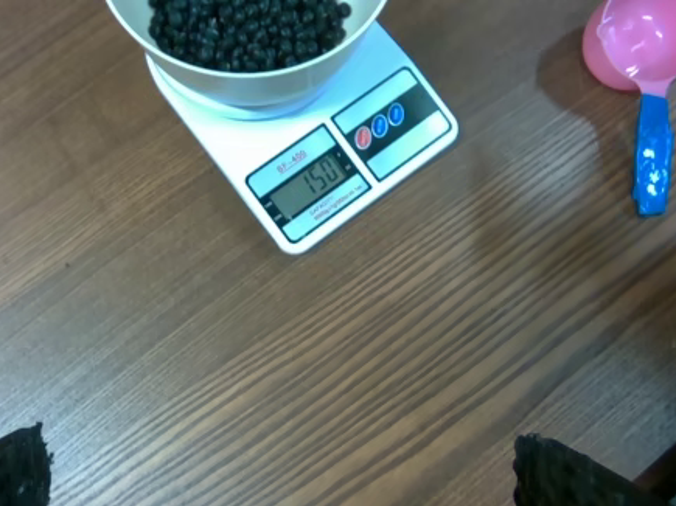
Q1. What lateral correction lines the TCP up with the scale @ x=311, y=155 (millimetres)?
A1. 11 millimetres to the right, more or less.

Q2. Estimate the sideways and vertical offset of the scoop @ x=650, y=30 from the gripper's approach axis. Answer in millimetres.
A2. Go 240 millimetres to the right and 76 millimetres up.

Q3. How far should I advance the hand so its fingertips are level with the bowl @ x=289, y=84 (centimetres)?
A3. Roughly 22.5 centimetres.

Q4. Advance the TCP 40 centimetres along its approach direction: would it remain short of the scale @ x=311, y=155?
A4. No.

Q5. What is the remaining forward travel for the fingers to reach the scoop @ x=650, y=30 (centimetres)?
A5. 30.7 centimetres more.

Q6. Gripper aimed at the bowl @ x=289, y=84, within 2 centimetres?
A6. No.

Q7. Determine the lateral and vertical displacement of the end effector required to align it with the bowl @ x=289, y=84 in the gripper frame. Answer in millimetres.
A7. To line the gripper up with the bowl @ x=289, y=84 in its own frame, it should move 2 millimetres to the left and 48 millimetres up.

